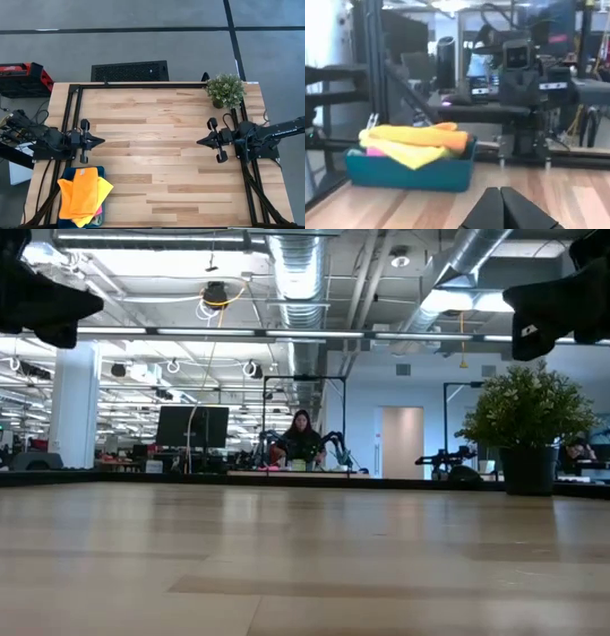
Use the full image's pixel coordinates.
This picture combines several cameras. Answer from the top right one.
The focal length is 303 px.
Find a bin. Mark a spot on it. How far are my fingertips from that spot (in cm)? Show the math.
Where the fingertips would meet: at (496, 199), depth ≈ 10.9 cm
Bin: at (412, 175), depth ≈ 57.2 cm
Forward = object depth − fingertip depth = 57.2 − 10.9 = 46.3 cm
Right of the fingertips ≈ -11.4 cm
Down from the fingertips ≈ 3.4 cm
Straight-line distance = √(forward² + right² + down²) = √(46.3² + (-11.4)² + 3.4²) = 47.8 cm
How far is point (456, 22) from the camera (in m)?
3.606
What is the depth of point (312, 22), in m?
3.468
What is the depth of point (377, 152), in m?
0.571
